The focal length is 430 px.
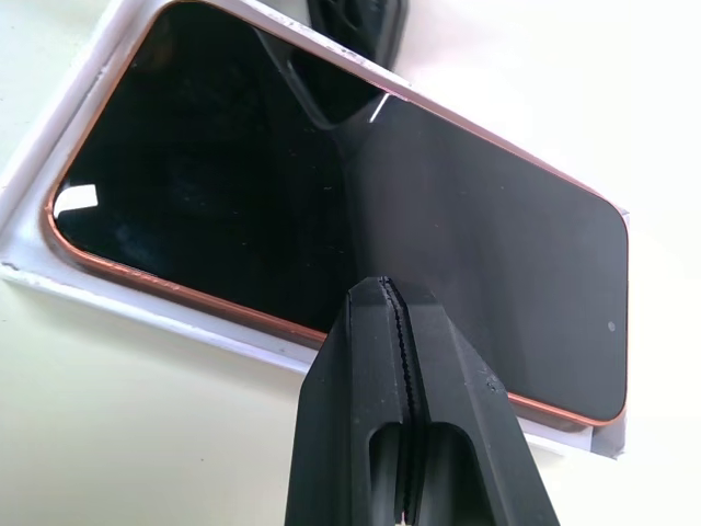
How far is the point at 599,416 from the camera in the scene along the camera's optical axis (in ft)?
0.414

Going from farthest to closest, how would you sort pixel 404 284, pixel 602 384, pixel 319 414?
pixel 602 384 → pixel 404 284 → pixel 319 414

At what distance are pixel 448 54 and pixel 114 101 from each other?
0.415 feet

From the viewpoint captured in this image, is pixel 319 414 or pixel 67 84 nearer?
pixel 319 414

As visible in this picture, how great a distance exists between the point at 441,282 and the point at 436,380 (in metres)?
0.054

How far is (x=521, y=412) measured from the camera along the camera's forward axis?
0.114 m

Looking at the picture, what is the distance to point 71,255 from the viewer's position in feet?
0.286

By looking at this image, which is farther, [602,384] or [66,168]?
[602,384]

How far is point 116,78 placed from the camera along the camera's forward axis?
0.095 m

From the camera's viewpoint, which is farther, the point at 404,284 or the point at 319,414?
the point at 404,284

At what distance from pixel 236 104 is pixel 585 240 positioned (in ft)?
0.371

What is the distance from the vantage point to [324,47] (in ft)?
0.385

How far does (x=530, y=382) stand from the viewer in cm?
11.4

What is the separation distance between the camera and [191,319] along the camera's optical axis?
0.093 m

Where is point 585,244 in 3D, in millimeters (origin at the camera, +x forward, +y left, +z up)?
(137, -77, 5)

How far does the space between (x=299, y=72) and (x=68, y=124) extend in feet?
0.183

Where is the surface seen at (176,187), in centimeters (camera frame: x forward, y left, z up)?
(9.2, 3.6, 1.6)

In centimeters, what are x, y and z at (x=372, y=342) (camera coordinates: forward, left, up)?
(6.8, -0.4, -1.3)

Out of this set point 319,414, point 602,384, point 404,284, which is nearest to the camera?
point 319,414

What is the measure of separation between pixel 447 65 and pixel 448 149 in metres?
0.058

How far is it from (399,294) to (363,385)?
2.3 centimetres

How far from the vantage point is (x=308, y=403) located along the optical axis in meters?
0.062

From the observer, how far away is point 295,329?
0.094 m
